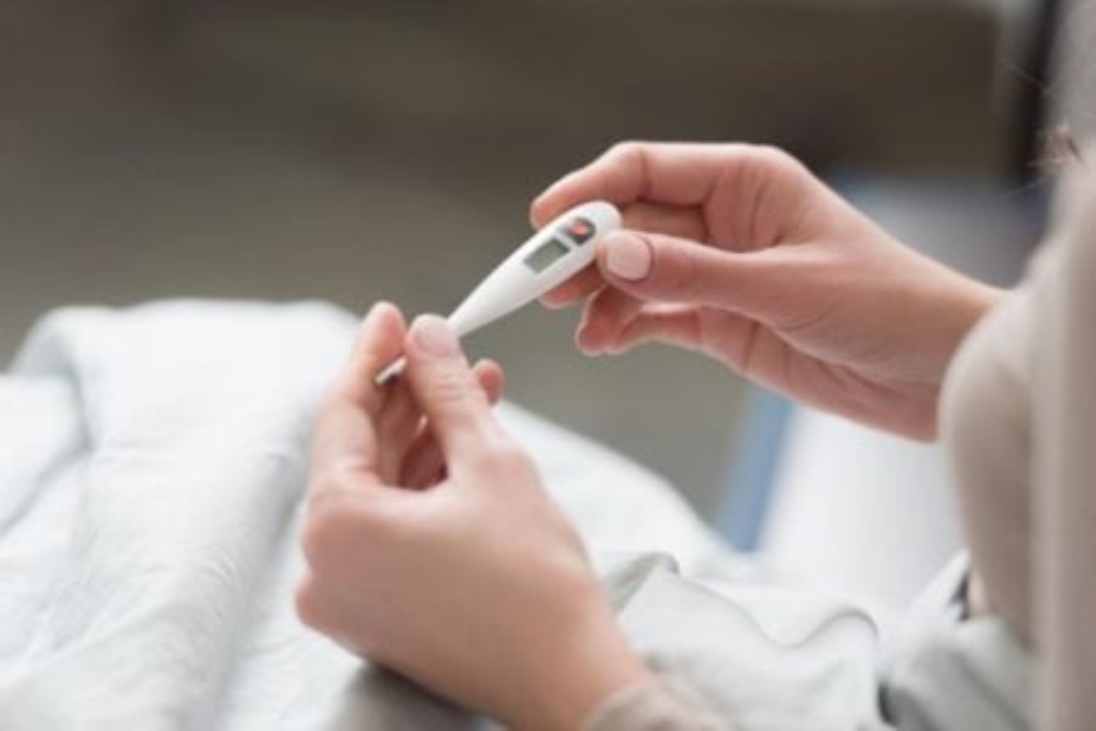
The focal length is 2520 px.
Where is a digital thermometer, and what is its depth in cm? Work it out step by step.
Position in the image: (532, 269)
Endpoints: (378, 381), (614, 208)
Size in pixels = √((614 − 378)² + (381 − 208)²) = 293 px
Actual size ≈ 11.0 cm
Distance from the camera = focal length × actual size / size in pixels = 2520 × 11.0 / 293 = 94.6 cm
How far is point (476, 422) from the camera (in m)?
0.837
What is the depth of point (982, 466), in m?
0.740
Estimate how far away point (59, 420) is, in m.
1.006
